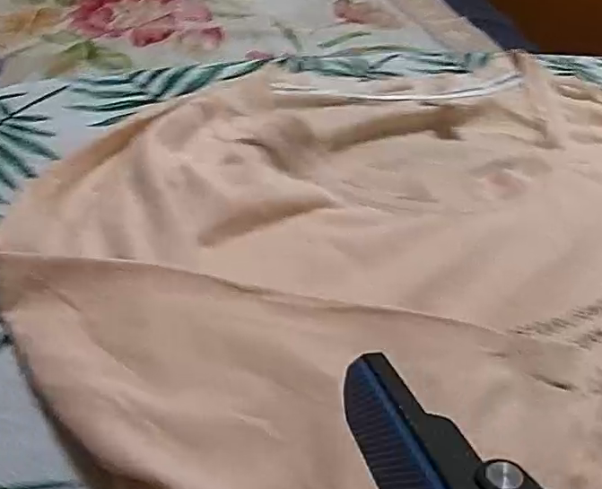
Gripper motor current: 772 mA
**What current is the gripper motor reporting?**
The gripper motor is reporting 772 mA.

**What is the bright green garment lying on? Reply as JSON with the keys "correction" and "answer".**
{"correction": "The garment is peach or beige, not bright green.", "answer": "It is lying on white fabric with a leaf print."}

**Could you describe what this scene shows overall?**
A peach-coloured garment lies spread out and somewhat wrinkled on top of printed fabric. Part of a dark gripper reaches in from the bottom of the view, and more patterned cloth can be seen behind the garment.

**Pick the nearer of the spot at pixel <156, 353> and the spot at pixel <351, 212>.**
the spot at pixel <156, 353>

**I need to know which of the spot at pixel <327, 195> and the floral blanket near <130, 20> is farther from the camera.**
the floral blanket near <130, 20>

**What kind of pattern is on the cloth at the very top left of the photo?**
It has pink or red flowers with green leaves on a pale background.

